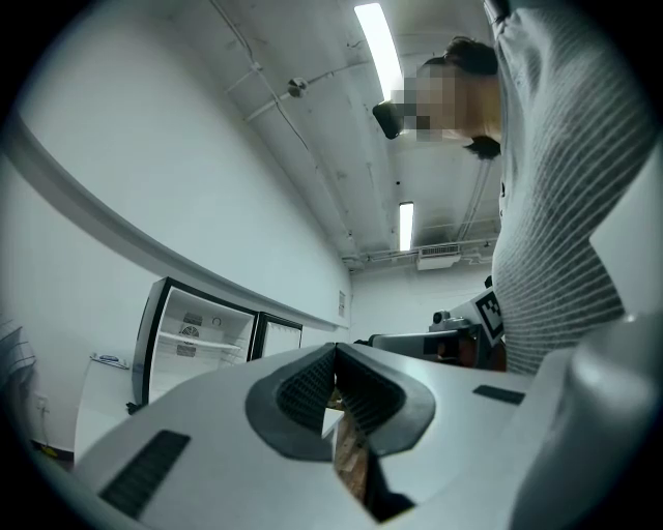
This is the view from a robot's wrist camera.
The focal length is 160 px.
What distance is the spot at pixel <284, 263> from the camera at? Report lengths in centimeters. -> Somewhere near 182.3 centimeters.
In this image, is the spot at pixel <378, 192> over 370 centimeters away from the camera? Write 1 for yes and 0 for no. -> 0
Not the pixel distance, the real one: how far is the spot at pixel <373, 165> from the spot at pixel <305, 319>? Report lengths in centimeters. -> It's about 253.5 centimeters.
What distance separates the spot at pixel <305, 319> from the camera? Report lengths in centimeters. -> 226.3 centimeters or so.
